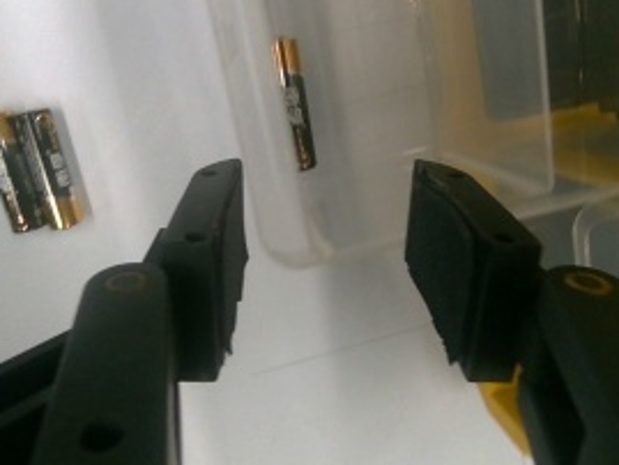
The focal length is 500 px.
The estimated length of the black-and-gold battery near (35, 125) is 4.9 centimeters.
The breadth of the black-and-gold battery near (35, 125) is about 1.4 centimeters.
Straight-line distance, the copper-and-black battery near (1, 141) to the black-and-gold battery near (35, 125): 1.5 centimeters.
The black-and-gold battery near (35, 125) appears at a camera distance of 19.5 centimeters.
